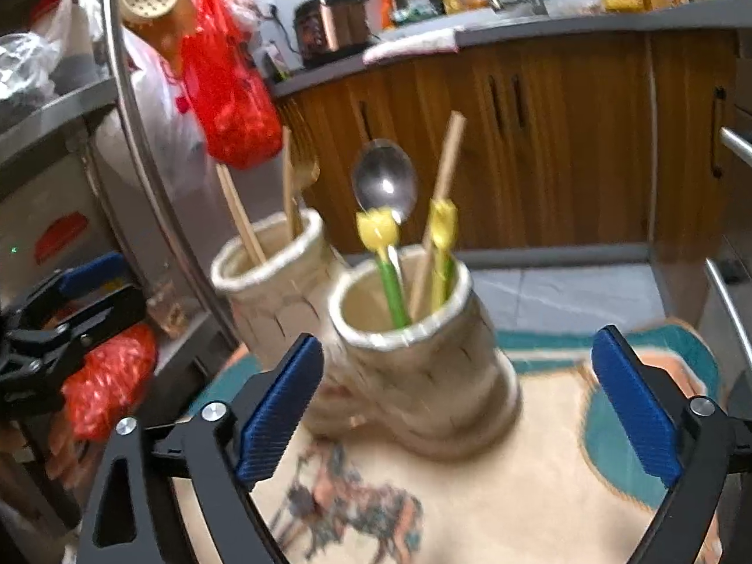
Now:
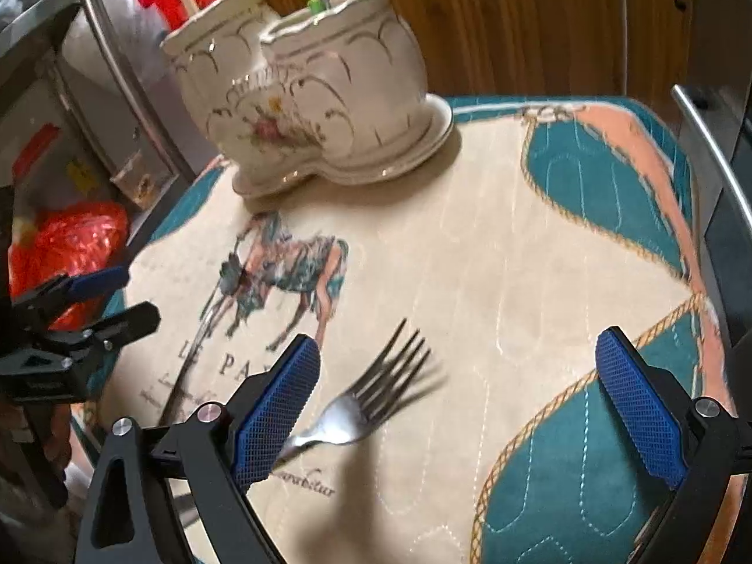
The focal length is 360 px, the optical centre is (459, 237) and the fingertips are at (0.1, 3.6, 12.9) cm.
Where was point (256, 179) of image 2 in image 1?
[320, 413]
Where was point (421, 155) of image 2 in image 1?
[490, 432]
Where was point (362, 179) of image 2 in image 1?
[431, 448]
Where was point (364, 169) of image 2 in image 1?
[434, 439]
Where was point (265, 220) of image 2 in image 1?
[329, 449]
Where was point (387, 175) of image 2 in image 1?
[458, 448]
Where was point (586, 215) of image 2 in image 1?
[633, 493]
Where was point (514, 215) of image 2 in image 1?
[572, 488]
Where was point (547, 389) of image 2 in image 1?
out of view
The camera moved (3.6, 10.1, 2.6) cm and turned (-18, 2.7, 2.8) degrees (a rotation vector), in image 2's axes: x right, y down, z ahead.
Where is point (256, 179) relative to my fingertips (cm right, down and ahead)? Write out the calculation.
In image 1: (320, 413)
Lens distortion: too large to triangulate
Depth ≈ 23.1 cm
Right of the camera ≈ -14.9 cm
Down from the camera ≈ -4.2 cm
From the fingertips = (right, down, depth) - fingertips = (-14.9, -4.2, 23.1) - (0.1, 3.6, 12.9) = (-15.0, -7.8, 10.2) cm
Would closing now pinch that exact spot? no
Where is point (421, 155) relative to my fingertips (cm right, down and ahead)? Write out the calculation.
In image 1: (490, 432)
Lens distortion: too large to triangulate
Depth ≈ 20.7 cm
Right of the camera = (x - centre x) × depth / focal length = (421 - 459) × 20.7 / 360 = -2.2 cm
Down from the camera = (y - centre y) × depth / focal length = (155 - 237) × 20.7 / 360 = -4.7 cm
From the fingertips = (right, down, depth) - fingertips = (-2.2, -4.7, 20.7) - (0.1, 3.6, 12.9) = (-2.3, -8.3, 7.8) cm
Would closing now pinch that exact spot? no
